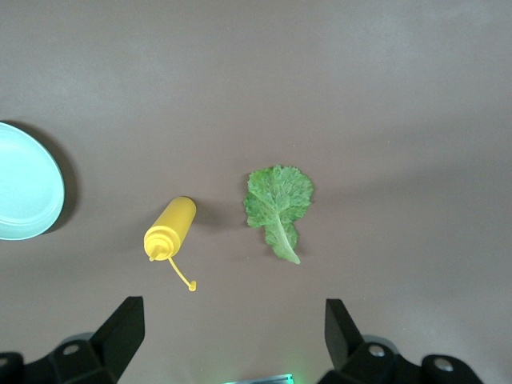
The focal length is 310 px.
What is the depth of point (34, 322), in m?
0.60
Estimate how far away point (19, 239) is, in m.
0.52
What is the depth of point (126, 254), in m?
0.56
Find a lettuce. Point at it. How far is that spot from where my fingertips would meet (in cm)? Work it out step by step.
Where the fingertips would meet: pixel (237, 306), depth: about 16.4 cm
Lettuce: pixel (277, 201), depth: about 51.3 cm
Forward = object depth - fingertip depth = 51.3 - 16.4 = 34.9 cm
Right of the fingertips: about 4.2 cm
Down from the fingertips: about -4.7 cm
Straight-line distance = sqrt(forward^2 + right^2 + down^2) = sqrt(34.9^2 + 4.2^2 + (-4.7)^2) = 35.5 cm
